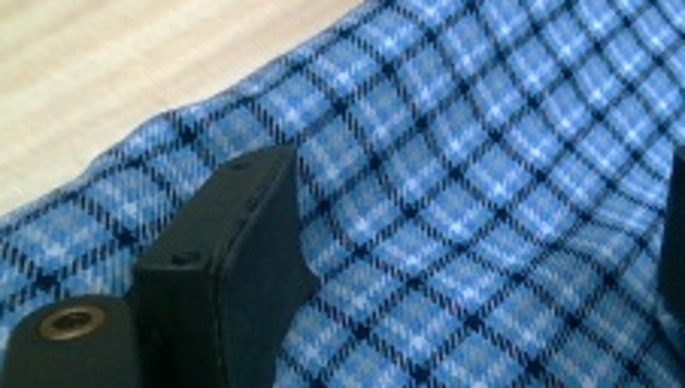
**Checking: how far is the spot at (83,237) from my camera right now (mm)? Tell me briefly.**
The camera is separated from the spot at (83,237) by 91 millimeters.

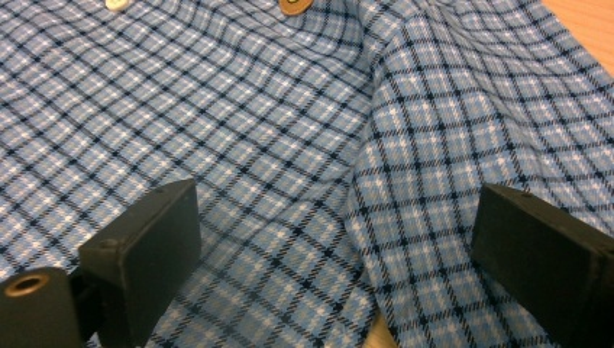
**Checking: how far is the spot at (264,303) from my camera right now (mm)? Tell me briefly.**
The camera is separated from the spot at (264,303) by 88 millimeters.

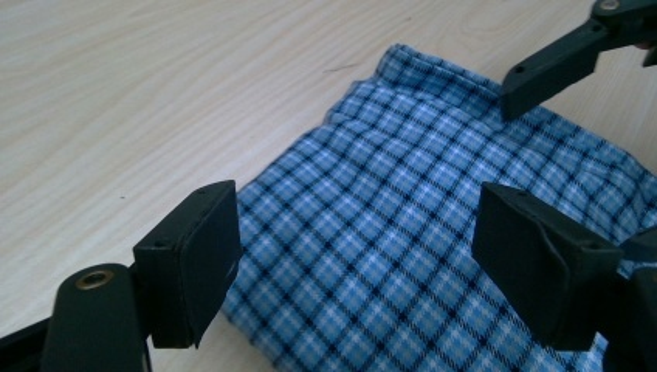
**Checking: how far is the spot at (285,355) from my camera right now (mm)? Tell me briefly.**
The camera is separated from the spot at (285,355) by 116 millimeters.

